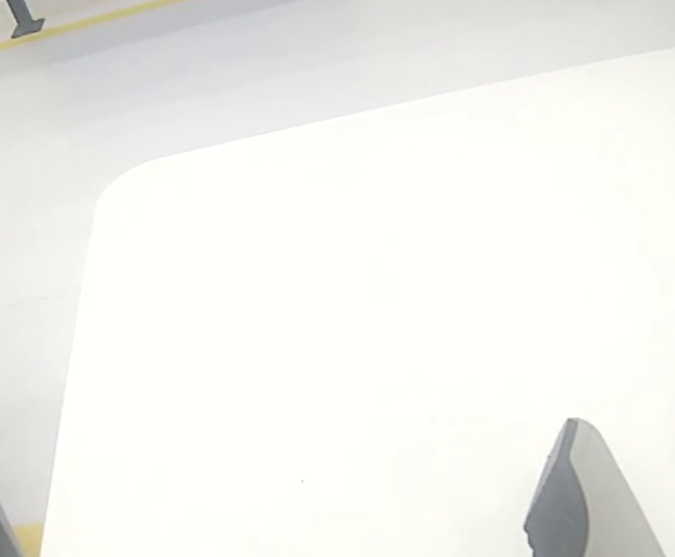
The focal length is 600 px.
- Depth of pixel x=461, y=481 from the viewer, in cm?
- 25.6 cm.
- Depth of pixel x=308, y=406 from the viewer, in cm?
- 29.5 cm.
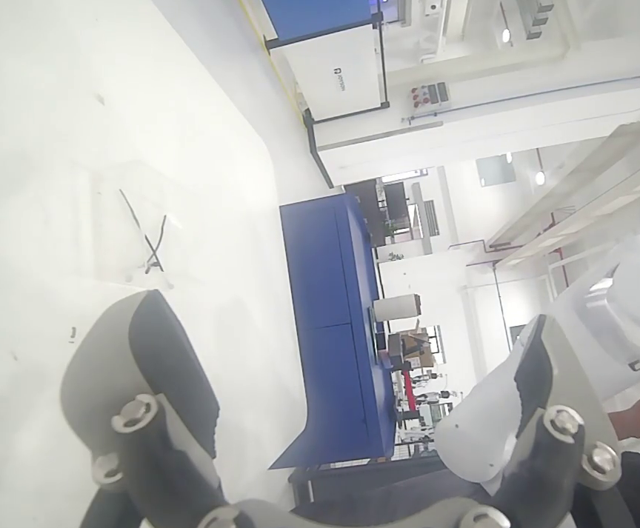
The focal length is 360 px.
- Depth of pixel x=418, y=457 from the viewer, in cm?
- 198.8 cm.
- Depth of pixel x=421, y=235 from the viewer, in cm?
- 725.8 cm.
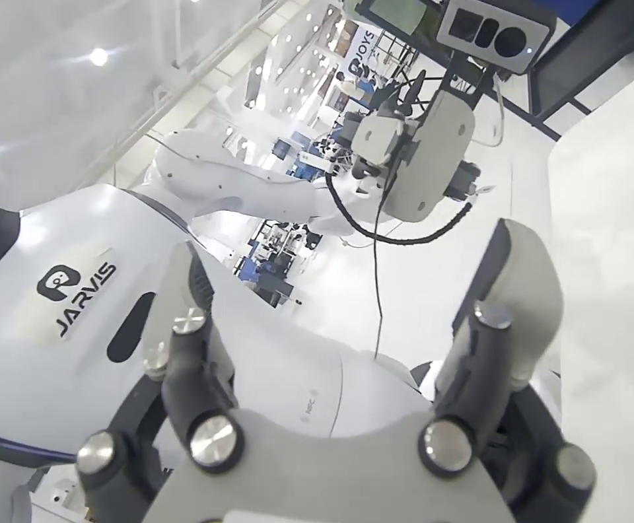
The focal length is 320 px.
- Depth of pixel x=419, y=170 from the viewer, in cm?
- 18.8 cm.
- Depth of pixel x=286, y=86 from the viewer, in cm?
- 580.6 cm.
